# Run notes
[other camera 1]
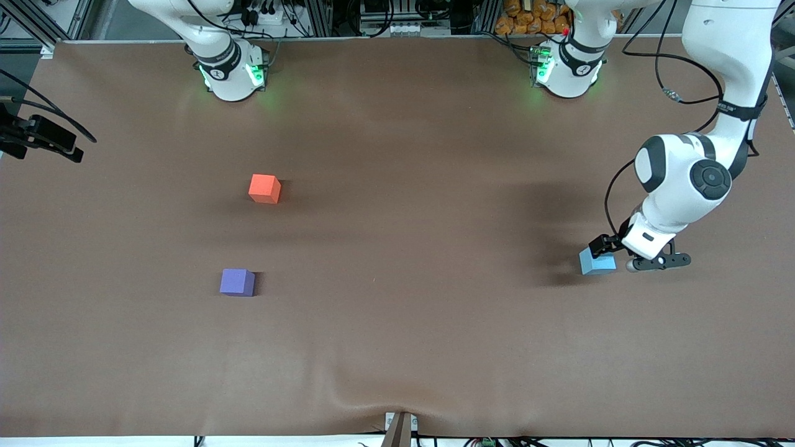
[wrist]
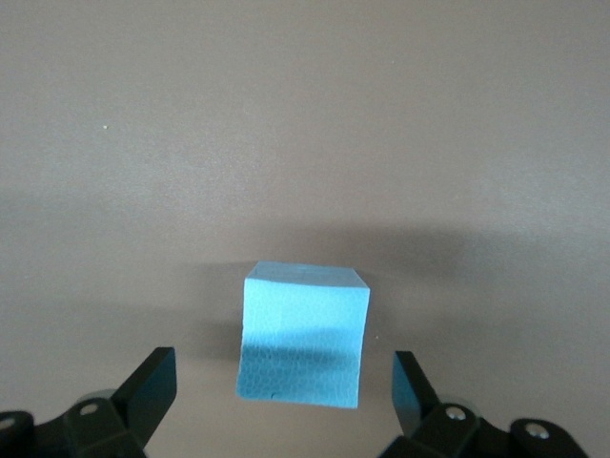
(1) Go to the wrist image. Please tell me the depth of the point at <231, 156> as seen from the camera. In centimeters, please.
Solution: 22.3 centimeters or so.
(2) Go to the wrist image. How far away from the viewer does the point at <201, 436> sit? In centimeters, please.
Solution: Approximately 23.1 centimeters.
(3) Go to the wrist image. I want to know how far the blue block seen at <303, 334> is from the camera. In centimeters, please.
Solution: That's 15.9 centimeters.
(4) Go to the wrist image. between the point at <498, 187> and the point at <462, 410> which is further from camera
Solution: The point at <498, 187> lies farther out.
